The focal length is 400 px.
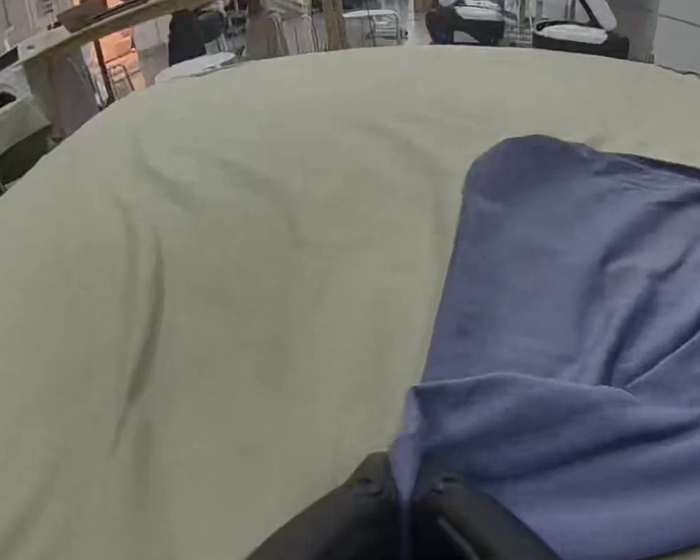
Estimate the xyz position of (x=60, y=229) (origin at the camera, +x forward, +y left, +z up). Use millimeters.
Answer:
(391, 343, 60)

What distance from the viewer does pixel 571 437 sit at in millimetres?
142

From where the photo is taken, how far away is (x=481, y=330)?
20.1 centimetres

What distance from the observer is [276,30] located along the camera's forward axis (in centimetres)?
201.2

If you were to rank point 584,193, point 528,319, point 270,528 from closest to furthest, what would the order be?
point 270,528
point 528,319
point 584,193

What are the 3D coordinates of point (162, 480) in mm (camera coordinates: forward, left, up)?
(172, 97, -99)

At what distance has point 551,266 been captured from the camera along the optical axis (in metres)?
0.228

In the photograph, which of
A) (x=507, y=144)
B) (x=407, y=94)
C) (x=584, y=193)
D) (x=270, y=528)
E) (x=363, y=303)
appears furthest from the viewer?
(x=407, y=94)

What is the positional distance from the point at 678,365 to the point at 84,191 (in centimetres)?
63.7

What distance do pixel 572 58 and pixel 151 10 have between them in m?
1.678

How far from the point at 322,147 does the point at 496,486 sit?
1.239ft

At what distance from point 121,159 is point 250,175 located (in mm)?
284

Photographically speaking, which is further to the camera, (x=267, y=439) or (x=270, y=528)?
(x=267, y=439)

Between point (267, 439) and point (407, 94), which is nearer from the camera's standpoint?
point (267, 439)

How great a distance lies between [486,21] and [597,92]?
3082mm

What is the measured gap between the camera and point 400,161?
380mm

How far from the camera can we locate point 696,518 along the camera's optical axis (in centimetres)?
10.5

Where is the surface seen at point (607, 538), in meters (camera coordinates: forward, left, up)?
(0.115, -0.101, -0.106)

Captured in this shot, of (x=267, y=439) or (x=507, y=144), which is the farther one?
(x=507, y=144)

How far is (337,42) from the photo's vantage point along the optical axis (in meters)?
1.533

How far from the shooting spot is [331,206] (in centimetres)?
33.1

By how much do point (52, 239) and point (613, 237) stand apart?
54.5cm

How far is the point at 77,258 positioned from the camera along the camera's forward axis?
13.24 inches
